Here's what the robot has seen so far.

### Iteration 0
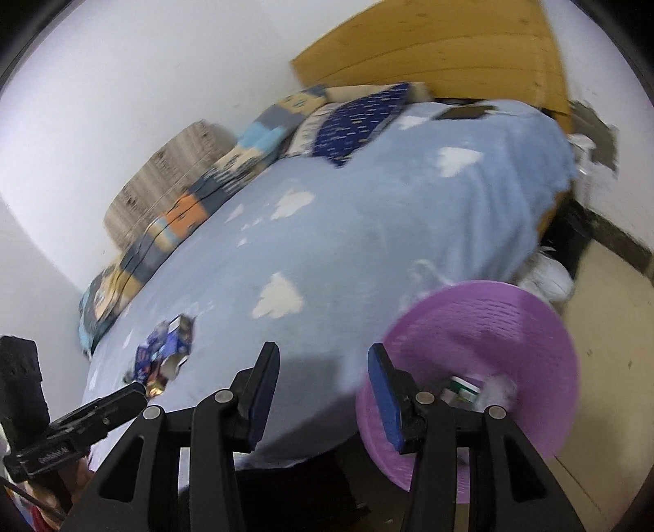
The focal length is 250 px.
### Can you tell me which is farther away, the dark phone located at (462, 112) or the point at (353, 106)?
the point at (353, 106)

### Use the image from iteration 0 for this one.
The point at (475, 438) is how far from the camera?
2.6 inches

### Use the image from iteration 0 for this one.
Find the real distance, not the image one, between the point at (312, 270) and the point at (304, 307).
2.4 inches


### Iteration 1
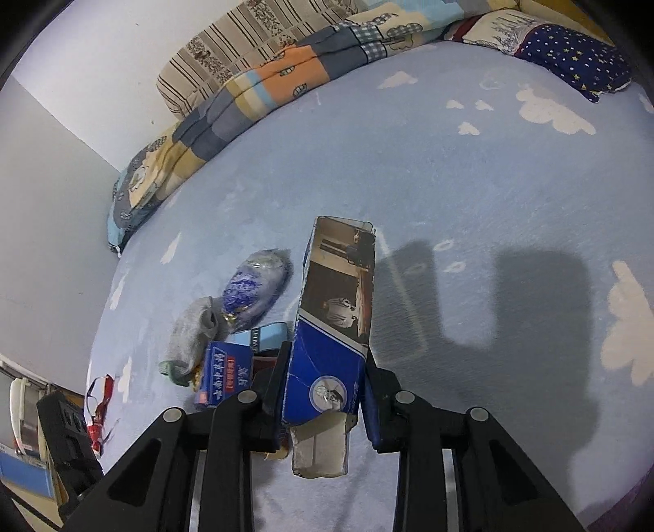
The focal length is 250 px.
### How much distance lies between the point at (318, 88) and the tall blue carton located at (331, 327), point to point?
26.4 inches

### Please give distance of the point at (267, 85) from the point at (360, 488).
30.6 inches

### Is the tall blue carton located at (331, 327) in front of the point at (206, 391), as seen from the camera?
yep

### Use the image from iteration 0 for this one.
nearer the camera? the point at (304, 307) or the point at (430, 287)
the point at (430, 287)

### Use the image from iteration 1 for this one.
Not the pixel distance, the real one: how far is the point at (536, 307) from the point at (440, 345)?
2.9 inches


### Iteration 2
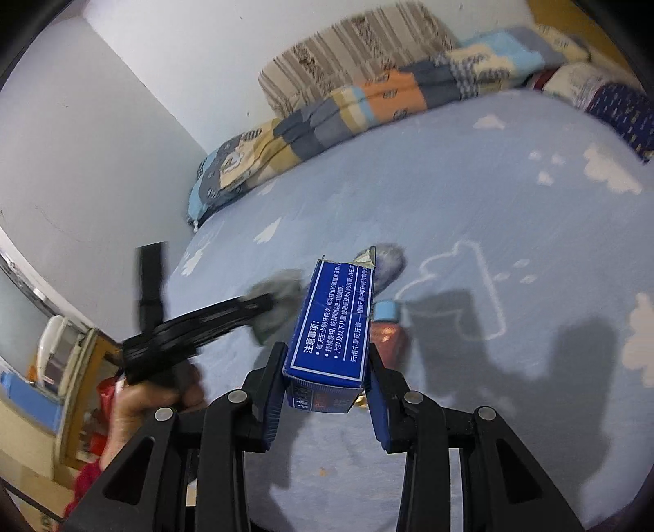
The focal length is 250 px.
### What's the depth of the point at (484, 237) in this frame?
9.6 inches


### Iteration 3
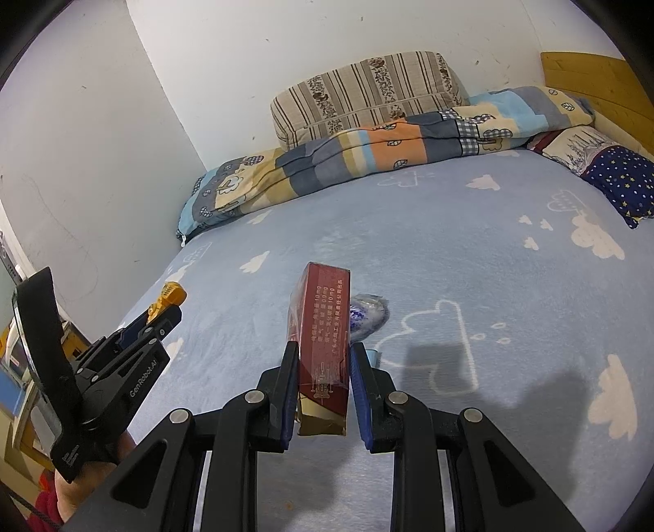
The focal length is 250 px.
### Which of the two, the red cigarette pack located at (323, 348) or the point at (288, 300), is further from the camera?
the point at (288, 300)

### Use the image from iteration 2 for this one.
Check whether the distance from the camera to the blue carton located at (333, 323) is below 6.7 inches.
yep

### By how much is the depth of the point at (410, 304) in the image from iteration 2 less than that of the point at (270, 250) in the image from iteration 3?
13.1 inches


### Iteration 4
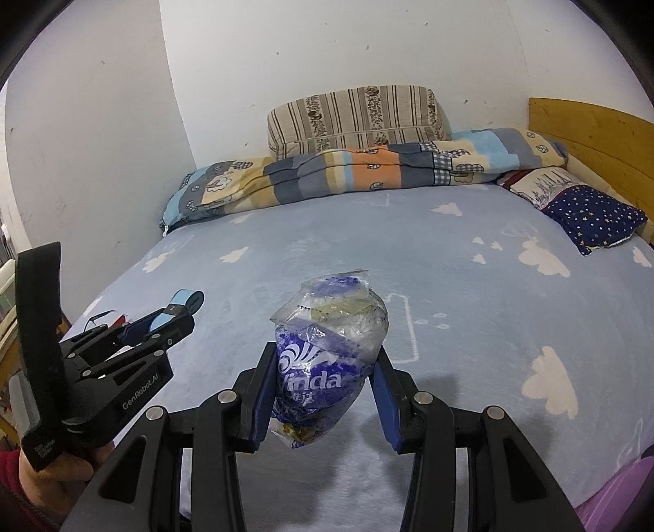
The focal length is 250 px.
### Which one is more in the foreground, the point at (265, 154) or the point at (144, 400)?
the point at (144, 400)

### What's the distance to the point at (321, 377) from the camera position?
3.8 inches

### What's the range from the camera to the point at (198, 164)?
47.2 inches

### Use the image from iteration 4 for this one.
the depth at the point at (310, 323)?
4.3 inches


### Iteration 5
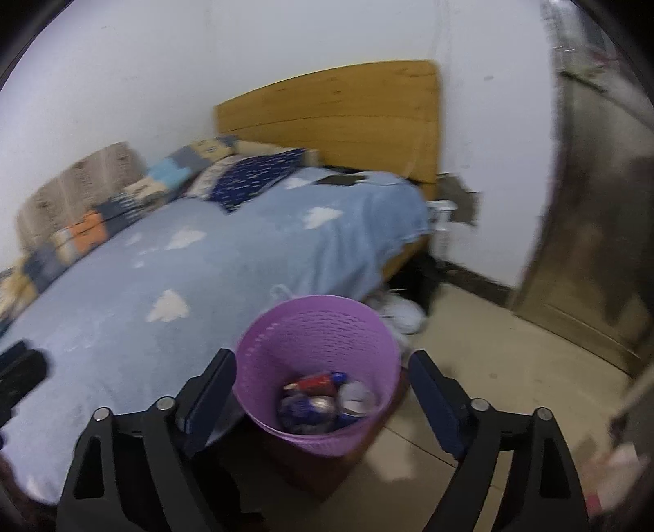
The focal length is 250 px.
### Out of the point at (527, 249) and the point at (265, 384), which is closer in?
the point at (265, 384)

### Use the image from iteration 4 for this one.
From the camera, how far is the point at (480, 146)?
25.2 inches

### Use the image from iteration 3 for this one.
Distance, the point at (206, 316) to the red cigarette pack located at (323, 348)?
16.9 inches

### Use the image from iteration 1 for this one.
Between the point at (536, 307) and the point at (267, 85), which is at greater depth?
the point at (267, 85)

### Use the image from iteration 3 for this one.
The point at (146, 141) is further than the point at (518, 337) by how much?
23.6 inches

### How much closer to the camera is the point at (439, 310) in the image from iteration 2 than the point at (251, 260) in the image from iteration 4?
12.9 inches

